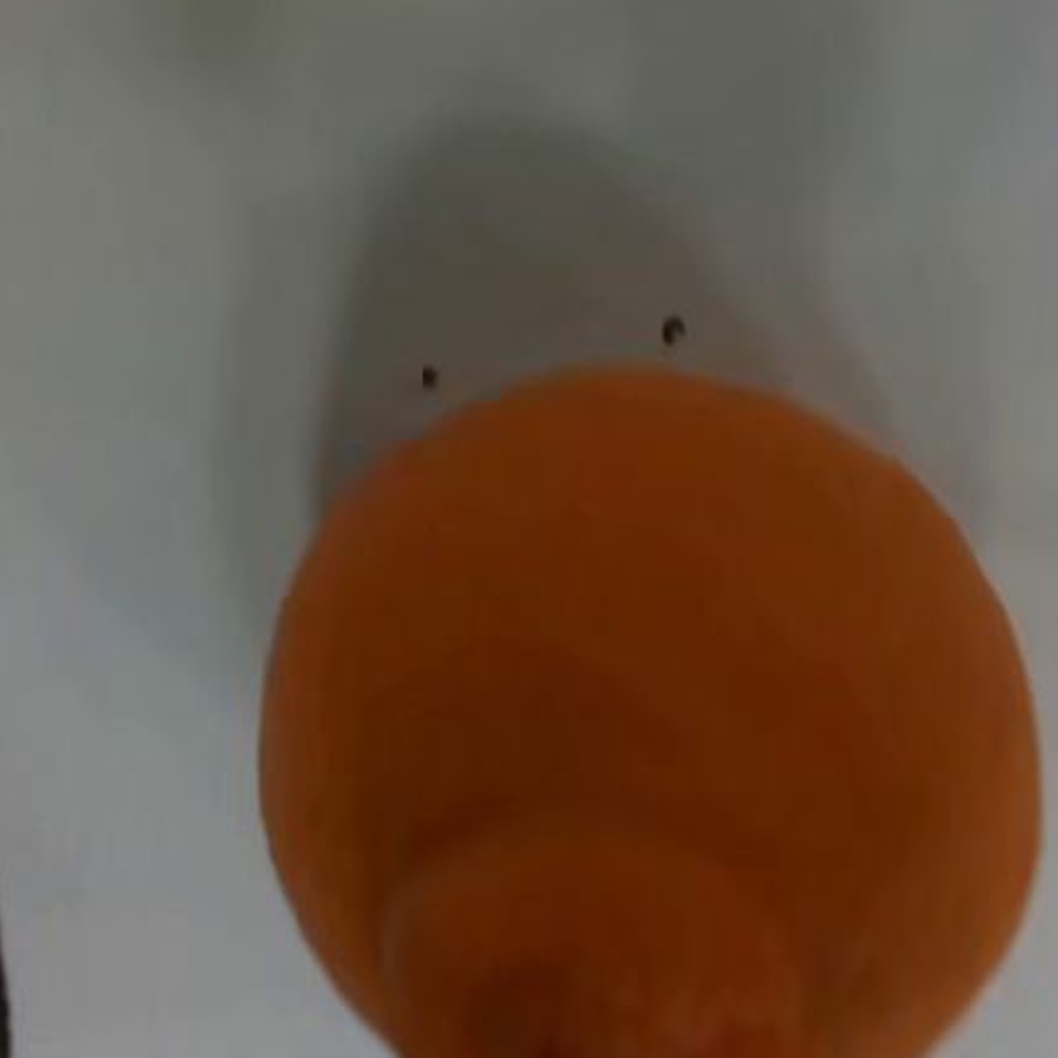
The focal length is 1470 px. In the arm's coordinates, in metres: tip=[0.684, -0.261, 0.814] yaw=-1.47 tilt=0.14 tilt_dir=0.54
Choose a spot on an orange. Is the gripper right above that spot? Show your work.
Orange: pixel (646, 751)
Spot straight below the gripper: (553, 944)
Error right in the image ≈ 0.008 m
Error up in the image ≈ 0.011 m
Image right, in the arm's axes = (cos(yaw), sin(yaw)) = (cos(-1.47), sin(-1.47)) = (0.101, -0.995)
Image up, in the arm's axes = (-sin(yaw), cos(yaw)) = (0.995, 0.101)
Move = error right · image right + error up · image up = 0.008 · (0.101, -0.995) + 0.011 · (0.995, 0.101) = (0.012, -0.007) m
Target = tip + move = (0.684, -0.261) + (0.012, -0.007) = (0.696, -0.268) m
Distance to move = √(0.012² + (-0.007)²) = 0.014 m
Lined up (within 0.02 m)? 0.014 < 0.02, so yes
